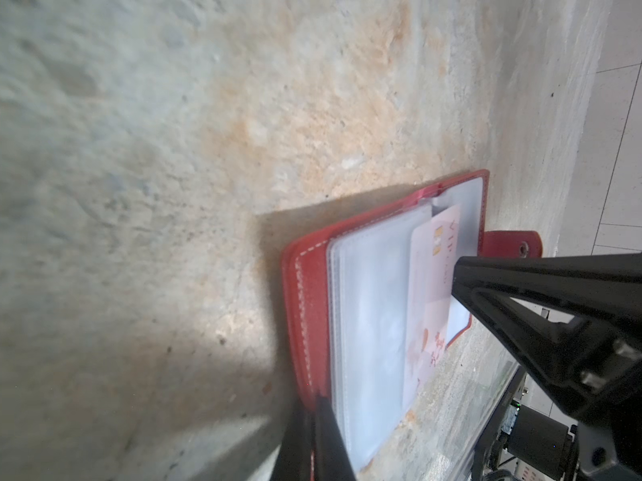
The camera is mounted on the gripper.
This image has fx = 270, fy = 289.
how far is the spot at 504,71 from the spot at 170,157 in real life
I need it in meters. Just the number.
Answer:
0.209
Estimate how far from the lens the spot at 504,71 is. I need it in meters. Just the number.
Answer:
0.179
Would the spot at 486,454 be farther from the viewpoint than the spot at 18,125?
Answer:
Yep
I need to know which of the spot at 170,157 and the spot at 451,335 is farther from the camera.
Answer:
spot at 451,335
